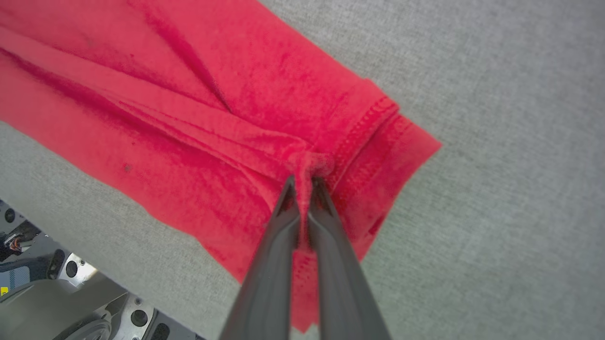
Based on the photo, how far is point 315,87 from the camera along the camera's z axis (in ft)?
0.358

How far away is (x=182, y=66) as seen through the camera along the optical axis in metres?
0.118

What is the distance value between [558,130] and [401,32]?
3.49 inches

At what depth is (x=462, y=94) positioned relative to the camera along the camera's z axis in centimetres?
10.7

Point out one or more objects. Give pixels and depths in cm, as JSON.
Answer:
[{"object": "garment", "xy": [189, 122], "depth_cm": 11.2}]

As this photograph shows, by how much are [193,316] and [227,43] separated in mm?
153

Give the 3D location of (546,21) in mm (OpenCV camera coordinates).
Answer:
(121, -72, 105)

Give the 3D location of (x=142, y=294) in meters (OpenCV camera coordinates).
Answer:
(-0.099, 0.081, 0.140)

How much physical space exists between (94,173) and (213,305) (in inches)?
3.94

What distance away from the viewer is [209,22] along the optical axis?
0.115 m

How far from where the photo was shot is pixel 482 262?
0.355 feet

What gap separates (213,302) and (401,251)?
0.106 m

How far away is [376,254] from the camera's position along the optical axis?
11.3 cm

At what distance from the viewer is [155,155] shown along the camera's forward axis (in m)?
0.119

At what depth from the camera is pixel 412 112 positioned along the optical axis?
10.9 cm
